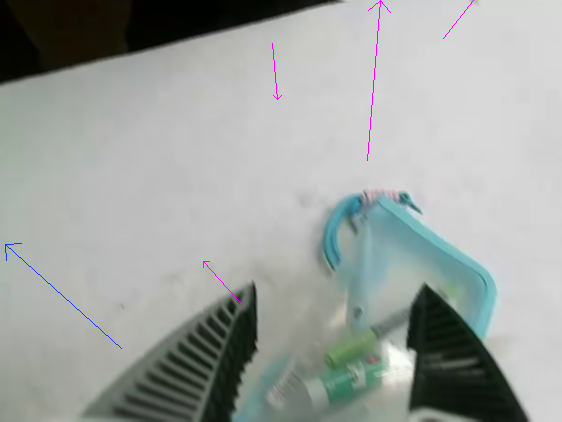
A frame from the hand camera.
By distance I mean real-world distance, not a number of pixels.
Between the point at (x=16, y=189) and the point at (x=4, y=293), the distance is 0.10 metres.
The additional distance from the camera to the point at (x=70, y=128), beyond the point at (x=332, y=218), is 0.06 metres.
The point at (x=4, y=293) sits 0.33 metres from the camera.
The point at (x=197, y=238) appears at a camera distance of 0.35 metres.
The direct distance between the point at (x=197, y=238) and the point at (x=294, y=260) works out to 0.08 metres.
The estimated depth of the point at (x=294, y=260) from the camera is 0.35 metres.
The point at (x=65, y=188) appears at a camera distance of 0.37 metres.
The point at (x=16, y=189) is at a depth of 0.37 metres.
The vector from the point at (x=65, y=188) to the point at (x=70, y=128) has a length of 0.07 metres.
